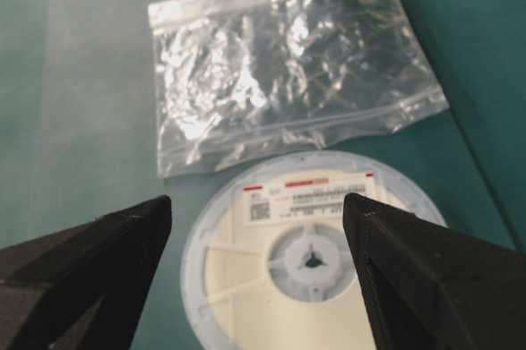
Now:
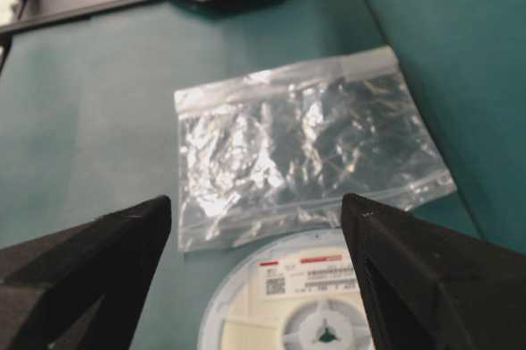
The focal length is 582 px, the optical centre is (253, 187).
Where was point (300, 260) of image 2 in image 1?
[285, 184]
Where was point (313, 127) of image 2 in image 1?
[297, 42]
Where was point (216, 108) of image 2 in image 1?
[193, 23]
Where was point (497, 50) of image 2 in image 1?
out of view
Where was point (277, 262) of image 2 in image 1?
[261, 187]
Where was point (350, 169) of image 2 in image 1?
[337, 87]
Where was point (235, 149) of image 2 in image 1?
[215, 66]
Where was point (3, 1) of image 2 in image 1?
out of view
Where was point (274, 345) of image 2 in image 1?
[259, 271]
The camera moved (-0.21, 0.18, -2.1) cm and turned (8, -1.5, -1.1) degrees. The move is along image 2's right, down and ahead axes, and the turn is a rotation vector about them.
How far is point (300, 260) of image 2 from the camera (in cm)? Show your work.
Match in image 1: (285, 184)
Lens distortion: small
With the camera's turn undone = (285, 184) rotated by (-8, 1.5, 1.1) degrees = (300, 267)
Disparity in y = 267 - 260 = 7 px, too small to triangulate
Estimated depth: about 42.0 cm
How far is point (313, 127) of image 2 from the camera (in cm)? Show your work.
Match in image 1: (297, 42)
Lens distortion: small
With the camera's turn undone = (297, 42) rotated by (-8, 1.5, 1.1) degrees = (313, 127)
Disparity in x = 313 - 313 = 0 px, too small to triangulate
Estimated depth: about 51.6 cm
